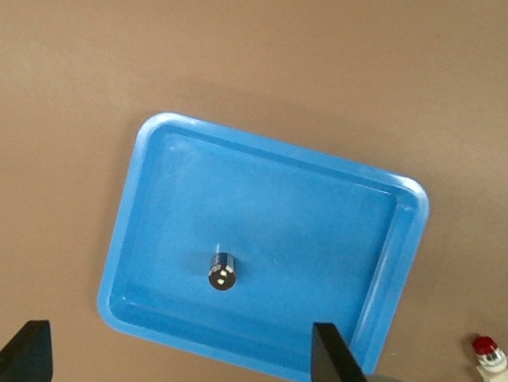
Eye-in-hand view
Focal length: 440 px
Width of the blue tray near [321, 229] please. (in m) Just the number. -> 0.331
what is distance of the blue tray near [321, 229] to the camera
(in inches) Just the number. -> 20.5
